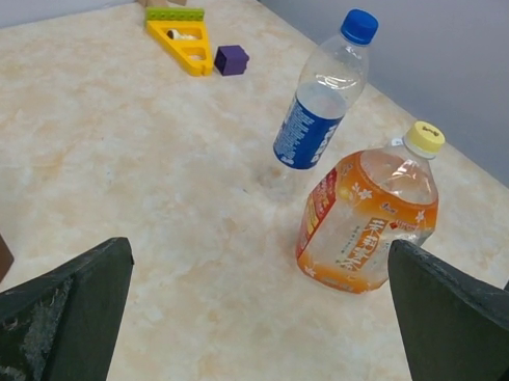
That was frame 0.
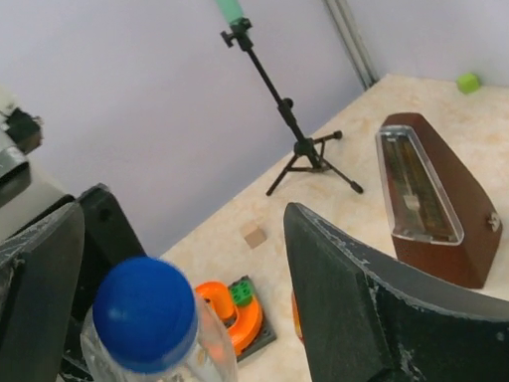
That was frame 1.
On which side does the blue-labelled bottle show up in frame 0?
right
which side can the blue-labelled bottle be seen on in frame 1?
left
